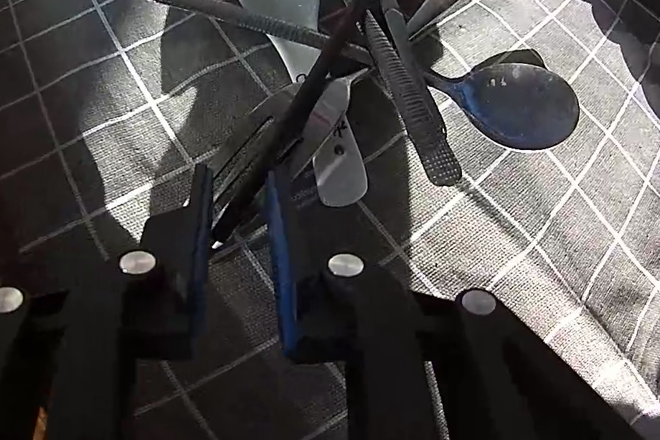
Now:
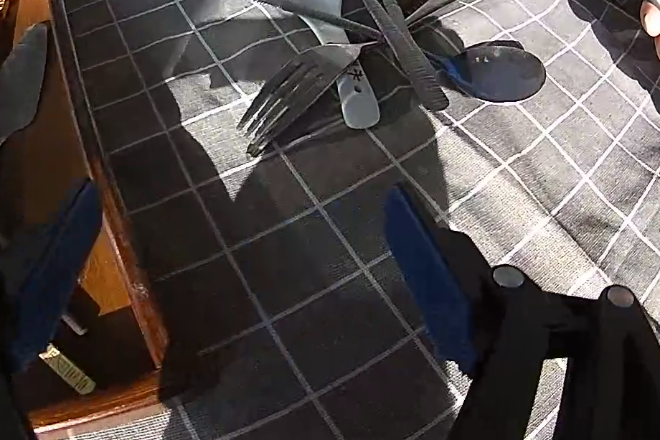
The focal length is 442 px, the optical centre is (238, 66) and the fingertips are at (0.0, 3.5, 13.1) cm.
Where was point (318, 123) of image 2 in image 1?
[292, 200]
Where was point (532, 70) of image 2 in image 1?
[563, 104]
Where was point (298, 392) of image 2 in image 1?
out of view
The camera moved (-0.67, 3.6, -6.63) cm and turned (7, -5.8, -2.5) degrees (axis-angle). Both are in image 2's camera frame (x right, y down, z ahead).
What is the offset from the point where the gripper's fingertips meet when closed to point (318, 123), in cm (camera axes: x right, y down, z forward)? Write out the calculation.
Same point in image 1: (292, 200)
Lens distortion: small
Corrected for the turn = (292, 200) rotated by (-7, 5.8, 2.5) degrees = (334, 268)
Shift in y = 268 - 123 = 145 px
Pixels from centre = 268 - 66 = 202 px
Depth = (focal length * move down - pixels from centre * move ahead) / shift = (442 * 3.6 - 202 * (-6.63)) / 145 = (1591.2 - (-1339.26)) / 145 = 2930.46 / 145 = 20.2 cm
Right of the camera = (x - centre x) * depth / focal length = (318 - 238) * 20.2 / 442 = 3.7 cm
Down from the camera = (y - centre y) * depth / focal length = (123 - 66) * 20.2 / 442 = 2.6 cm
From the fingertips = (right, down, depth) - fingertips = (3.7, 2.6, 20.2) - (0.0, 3.5, 13.1) = (3.7, -0.9, 7.1) cm
Between the fingers? no
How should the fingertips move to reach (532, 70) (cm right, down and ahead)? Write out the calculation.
Same point in image 1: (563, 104)
Lens distortion: too large to triangulate
Depth: about 19.8 cm
Right of the camera: about 15.7 cm
Down from the camera: about 0.2 cm
From the fingertips = (right, down, depth) - fingertips = (15.7, 0.2, 19.8) - (0.0, 3.5, 13.1) = (15.7, -3.3, 6.7) cm
Between the fingers? no
